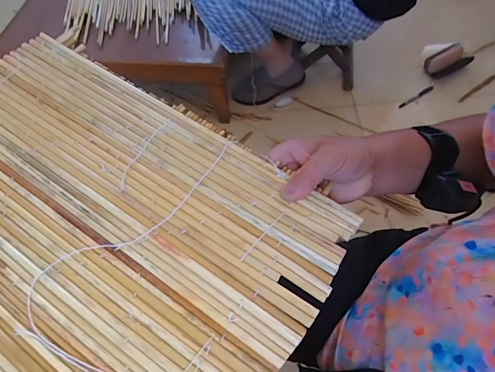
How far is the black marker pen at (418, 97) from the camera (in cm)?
110.5
